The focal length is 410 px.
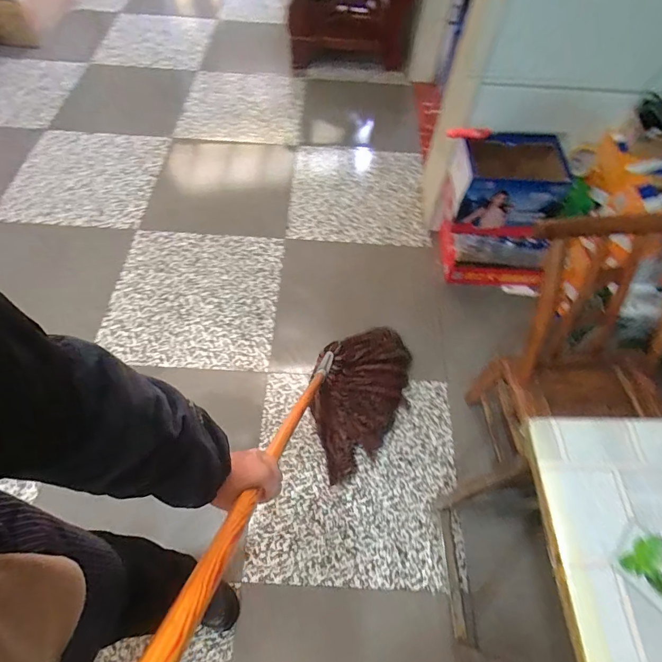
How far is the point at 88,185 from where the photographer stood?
66.33 inches

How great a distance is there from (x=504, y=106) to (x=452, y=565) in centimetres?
134.3

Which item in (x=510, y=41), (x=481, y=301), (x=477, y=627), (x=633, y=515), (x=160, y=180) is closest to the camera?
(x=633, y=515)

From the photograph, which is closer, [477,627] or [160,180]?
[477,627]

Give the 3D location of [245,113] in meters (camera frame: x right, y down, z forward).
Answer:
(-0.433, -1.109, 2.095)

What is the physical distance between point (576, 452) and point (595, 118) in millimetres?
1112

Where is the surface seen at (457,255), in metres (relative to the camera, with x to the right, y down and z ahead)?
(0.458, -0.274, 1.482)

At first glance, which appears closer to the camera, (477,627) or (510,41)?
(477,627)

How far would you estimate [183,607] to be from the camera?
325 millimetres

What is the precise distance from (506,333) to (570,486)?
0.972 meters

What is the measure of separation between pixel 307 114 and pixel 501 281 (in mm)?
1447

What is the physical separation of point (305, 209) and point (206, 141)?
28.70 inches

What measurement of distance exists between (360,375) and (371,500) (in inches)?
14.27

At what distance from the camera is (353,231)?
166.9 cm

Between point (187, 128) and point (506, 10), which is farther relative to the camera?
point (187, 128)

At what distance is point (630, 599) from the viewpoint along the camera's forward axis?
50.9 centimetres

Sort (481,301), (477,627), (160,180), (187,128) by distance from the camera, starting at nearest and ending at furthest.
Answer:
(477,627), (481,301), (160,180), (187,128)

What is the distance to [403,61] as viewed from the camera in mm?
2351

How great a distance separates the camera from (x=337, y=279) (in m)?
1.678

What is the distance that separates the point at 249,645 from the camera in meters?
1.088

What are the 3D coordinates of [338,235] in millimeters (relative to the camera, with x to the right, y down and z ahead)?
(31, -384, 1658)

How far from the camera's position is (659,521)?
0.553 meters

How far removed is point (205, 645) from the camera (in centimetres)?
97.6
